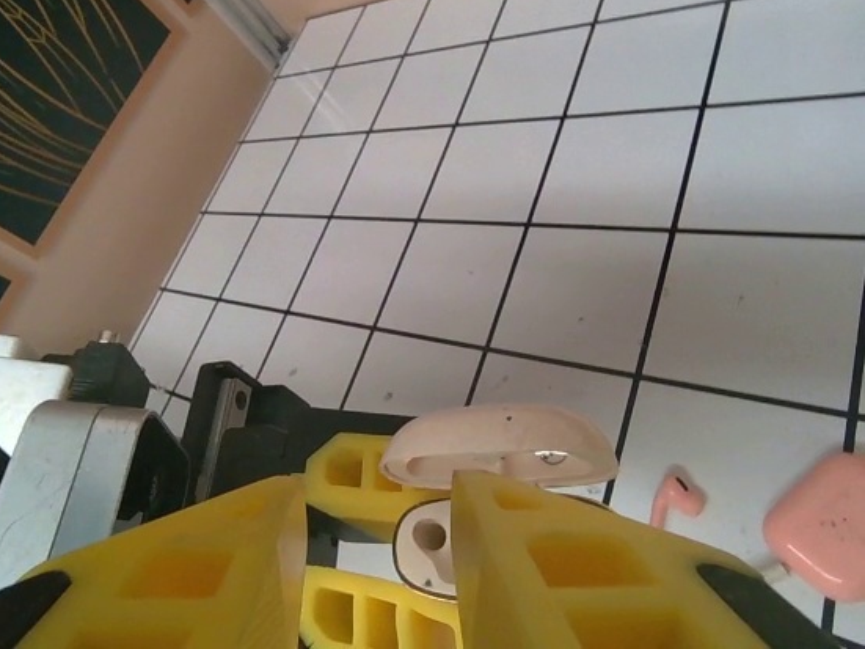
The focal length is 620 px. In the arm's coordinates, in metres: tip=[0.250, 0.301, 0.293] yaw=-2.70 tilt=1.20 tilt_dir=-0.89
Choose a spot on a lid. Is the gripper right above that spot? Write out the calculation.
Lid: at (545, 445)
Where the gripper would land: below the image
Gap right in the image ≈ 0.015 m
Gap up in the image ≈ 0.022 m
Image right, in the arm's axes = (cos(yaw), sin(yaw)) = (cos(-2.70), sin(-2.70)) = (-0.904, -0.427)
Image up, in the arm's axes = (-sin(yaw), cos(yaw)) = (0.427, -0.904)
Move = gap right × image right + gap up × image up = 0.015 × (-0.904, -0.427) + 0.022 × (0.427, -0.904) = (-0.004, -0.026) m
New position = tip + move = (0.250, 0.301) + (-0.004, -0.026) = (0.246, 0.275) m
Distance to move = √((-0.004)² + (-0.026)²) = 0.026 m
Lined up (within 0.02 m)? 0.026 ≥ 0.02, so no
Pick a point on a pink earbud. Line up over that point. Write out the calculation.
Pink earbud: at (678, 495)
Where the gripper would land: below the image
Gap right in the image ≈ 0.014 m
Gap up in the image ≈ 0.074 m
Image right, in the arm's axes = (cos(yaw), sin(yaw)) = (cos(-2.70), sin(-2.70)) = (-0.904, -0.427)
Image up, in the arm's axes = (-sin(yaw), cos(yaw)) = (0.427, -0.904)
Move = gap right × image right + gap up × image up = 0.014 × (-0.904, -0.427) + 0.074 × (0.427, -0.904) = (0.019, -0.073) m
New position = tip + move = (0.250, 0.301) + (0.019, -0.073) = (0.269, 0.228) m
Distance to move = √(0.019² + (-0.073)²) = 0.075 m
Lined up to begin with (within 0.02 m)? 0.075 ≥ 0.02, so no
